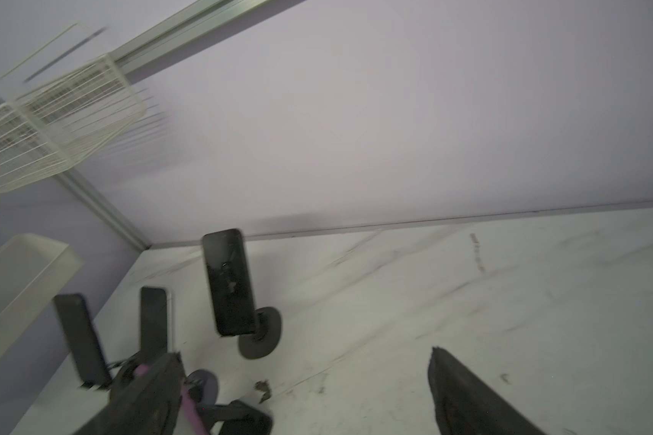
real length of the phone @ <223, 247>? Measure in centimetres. It measures roughly 14.5 cm.
